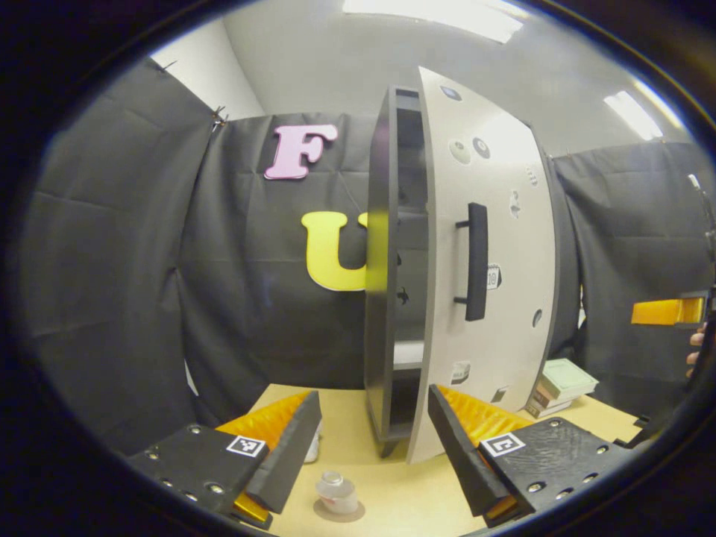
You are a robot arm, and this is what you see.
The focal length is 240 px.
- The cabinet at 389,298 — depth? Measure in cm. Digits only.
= 37.7
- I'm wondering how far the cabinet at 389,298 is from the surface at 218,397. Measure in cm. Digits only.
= 98.1
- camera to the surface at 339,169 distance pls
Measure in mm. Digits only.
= 908
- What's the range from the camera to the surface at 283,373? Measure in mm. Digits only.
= 836
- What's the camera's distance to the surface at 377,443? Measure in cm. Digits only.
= 49.7
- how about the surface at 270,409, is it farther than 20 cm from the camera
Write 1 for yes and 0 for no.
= 0
